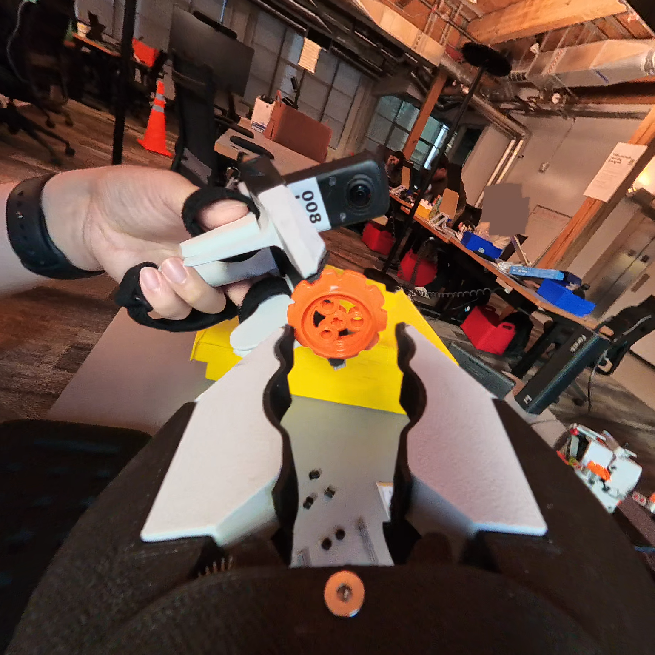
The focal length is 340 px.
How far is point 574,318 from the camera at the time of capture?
2.041 metres

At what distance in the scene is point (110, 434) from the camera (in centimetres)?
26.0

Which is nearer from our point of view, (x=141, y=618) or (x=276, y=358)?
(x=141, y=618)

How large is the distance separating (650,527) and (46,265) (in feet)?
2.465

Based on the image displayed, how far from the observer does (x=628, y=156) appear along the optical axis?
2770 mm

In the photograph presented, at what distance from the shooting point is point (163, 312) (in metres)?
0.212

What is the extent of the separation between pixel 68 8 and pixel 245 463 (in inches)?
148.32

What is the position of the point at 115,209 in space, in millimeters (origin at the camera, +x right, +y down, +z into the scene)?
(-119, -65, 210)

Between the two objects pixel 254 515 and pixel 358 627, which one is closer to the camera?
pixel 358 627

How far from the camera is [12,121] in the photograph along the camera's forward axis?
8.857 feet

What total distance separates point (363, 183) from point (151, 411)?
0.264m

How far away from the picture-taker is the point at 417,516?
0.224 ft

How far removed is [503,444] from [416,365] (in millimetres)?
35

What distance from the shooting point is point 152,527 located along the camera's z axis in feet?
0.204

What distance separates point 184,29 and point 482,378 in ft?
22.311

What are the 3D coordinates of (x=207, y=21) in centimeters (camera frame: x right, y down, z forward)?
(-167.9, -432.4, 544.1)

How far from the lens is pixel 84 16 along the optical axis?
541.1 cm

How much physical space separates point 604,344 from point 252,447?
0.659 m

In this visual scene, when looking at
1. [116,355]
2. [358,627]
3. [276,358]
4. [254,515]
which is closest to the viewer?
[358,627]

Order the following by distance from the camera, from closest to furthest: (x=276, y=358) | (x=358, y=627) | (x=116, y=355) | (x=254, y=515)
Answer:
(x=358, y=627) → (x=254, y=515) → (x=276, y=358) → (x=116, y=355)

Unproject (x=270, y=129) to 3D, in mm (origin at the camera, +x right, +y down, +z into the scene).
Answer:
(-375, -1332, 2504)

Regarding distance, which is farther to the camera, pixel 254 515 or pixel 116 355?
pixel 116 355

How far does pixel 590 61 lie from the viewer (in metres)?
3.742
